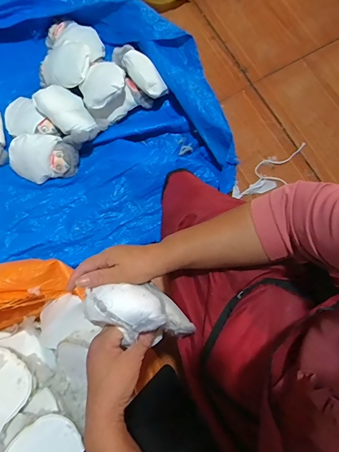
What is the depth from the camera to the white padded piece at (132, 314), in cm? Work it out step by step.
Edges: (86, 291), (194, 330)
True size parallel to the image plane ≈ 15.2 cm
Size in the image = √((194 - 86)² + (330 - 291)²) = 115 px
Focal length ≈ 320 px
Depth = focal length × true size / size in the image = 320 × 15.2 / 115 = 42.3 cm
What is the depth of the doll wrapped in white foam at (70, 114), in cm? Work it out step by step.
Edges: (44, 87), (91, 139)
True size parallel to the image plane ≈ 18.8 cm
Size in the image = √((91 - 44)² + (139 - 87)²) = 70 px
Depth = focal length × true size / size in the image = 320 × 18.8 / 70 = 85.9 cm
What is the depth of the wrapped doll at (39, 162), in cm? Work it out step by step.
Edges: (9, 158), (79, 158)
True size parallel to the image plane ≈ 18.8 cm
Size in the image = 79 - 9 = 70 px
Depth = focal length × true size / size in the image = 320 × 18.8 / 70 = 85.9 cm
